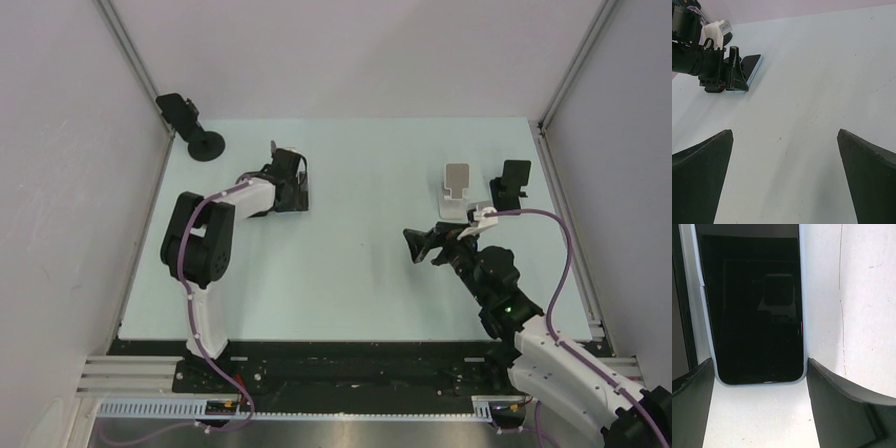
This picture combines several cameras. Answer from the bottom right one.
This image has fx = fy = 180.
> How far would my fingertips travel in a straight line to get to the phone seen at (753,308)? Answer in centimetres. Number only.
4.3
